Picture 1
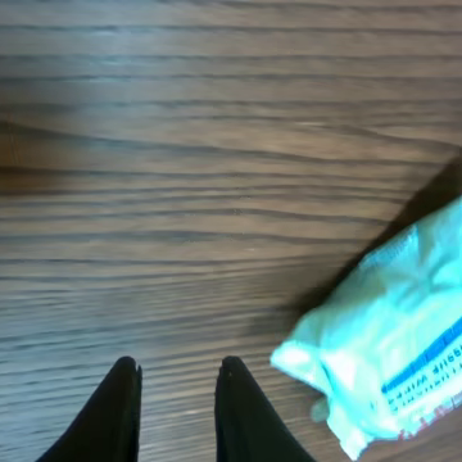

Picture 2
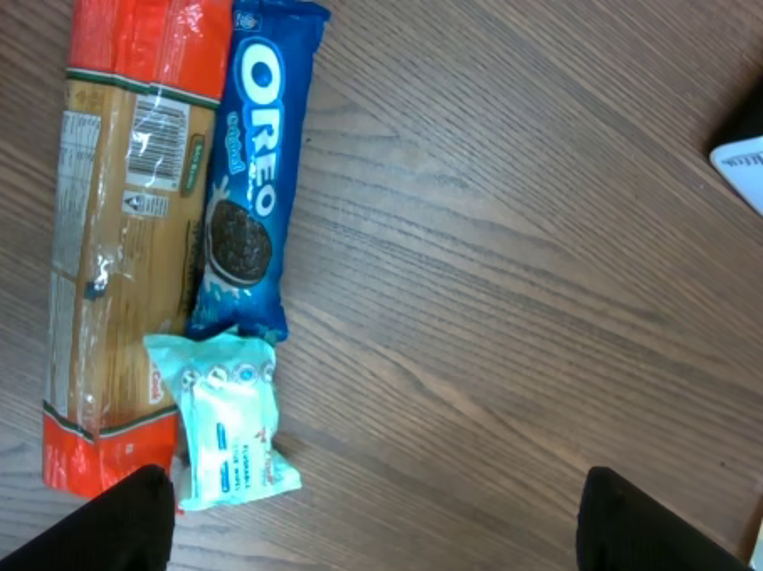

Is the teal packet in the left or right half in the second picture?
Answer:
Left.
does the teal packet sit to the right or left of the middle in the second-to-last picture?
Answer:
Right.
